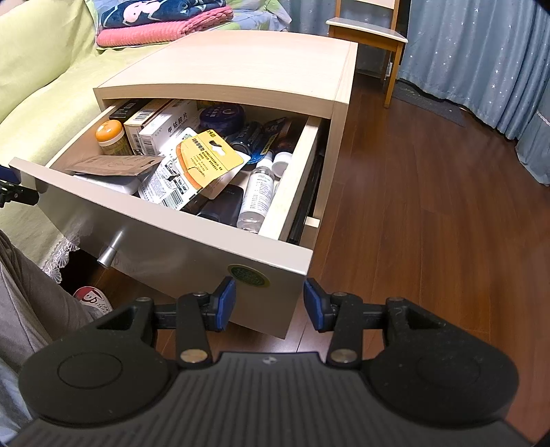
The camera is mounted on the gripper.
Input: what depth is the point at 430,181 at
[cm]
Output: around 88.2 cm
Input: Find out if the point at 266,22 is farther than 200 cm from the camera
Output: no
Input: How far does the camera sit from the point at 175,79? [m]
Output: around 0.287 m
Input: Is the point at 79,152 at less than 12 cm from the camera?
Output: no
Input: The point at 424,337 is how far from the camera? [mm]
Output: around 64 mm
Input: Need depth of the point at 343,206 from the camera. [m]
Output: around 0.805 m
